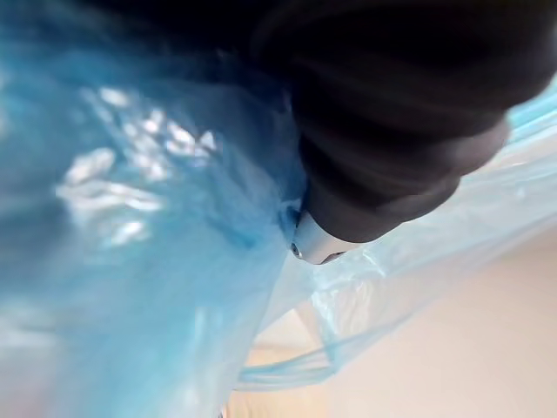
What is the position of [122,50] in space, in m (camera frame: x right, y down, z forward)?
(-0.044, -0.045, 0.070)

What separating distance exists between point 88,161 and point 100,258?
0.04m

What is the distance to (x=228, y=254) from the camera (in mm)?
115

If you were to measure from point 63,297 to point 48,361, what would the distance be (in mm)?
24

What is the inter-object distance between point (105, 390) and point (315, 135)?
0.14 meters

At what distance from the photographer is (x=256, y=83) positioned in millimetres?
79

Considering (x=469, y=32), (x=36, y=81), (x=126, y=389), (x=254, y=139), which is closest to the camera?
(x=469, y=32)

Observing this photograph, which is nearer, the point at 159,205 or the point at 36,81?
the point at 36,81

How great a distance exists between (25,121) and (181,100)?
0.134 ft

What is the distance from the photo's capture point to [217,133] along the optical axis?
92 mm

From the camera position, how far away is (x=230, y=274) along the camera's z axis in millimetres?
123

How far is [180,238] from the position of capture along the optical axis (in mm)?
110

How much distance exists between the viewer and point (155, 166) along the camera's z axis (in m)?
0.10

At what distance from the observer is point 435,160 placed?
0.06 m

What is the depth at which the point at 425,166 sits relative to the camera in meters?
0.06

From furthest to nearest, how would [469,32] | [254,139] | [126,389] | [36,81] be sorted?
1. [126,389]
2. [254,139]
3. [36,81]
4. [469,32]

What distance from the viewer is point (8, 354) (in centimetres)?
8.1

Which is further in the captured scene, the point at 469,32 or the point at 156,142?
the point at 156,142

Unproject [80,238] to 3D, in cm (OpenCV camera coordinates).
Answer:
(-7.5, 0.7, 9.6)

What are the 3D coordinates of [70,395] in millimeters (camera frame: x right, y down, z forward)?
(-89, 74, 108)

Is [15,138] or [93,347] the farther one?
[93,347]

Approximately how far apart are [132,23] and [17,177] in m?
0.05
